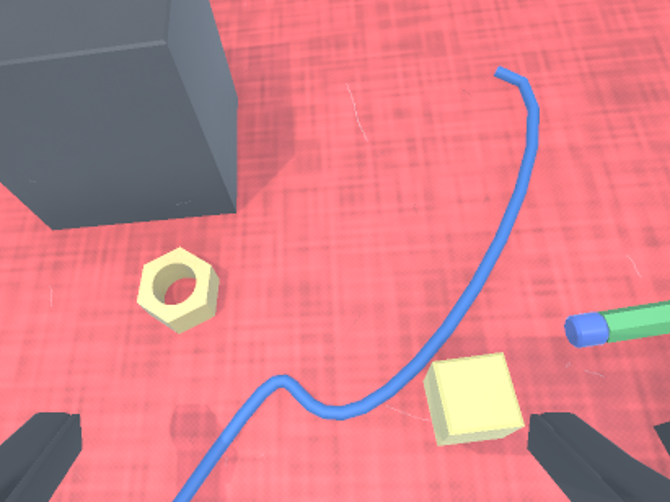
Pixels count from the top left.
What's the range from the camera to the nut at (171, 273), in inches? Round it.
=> About 8 in.
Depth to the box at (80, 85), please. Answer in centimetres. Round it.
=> About 15 cm.
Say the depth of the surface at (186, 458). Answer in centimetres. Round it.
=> About 18 cm.
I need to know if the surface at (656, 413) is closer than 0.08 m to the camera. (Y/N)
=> N.
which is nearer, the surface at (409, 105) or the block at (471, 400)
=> The block at (471, 400).
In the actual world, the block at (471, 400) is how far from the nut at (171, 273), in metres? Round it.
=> About 0.11 m.
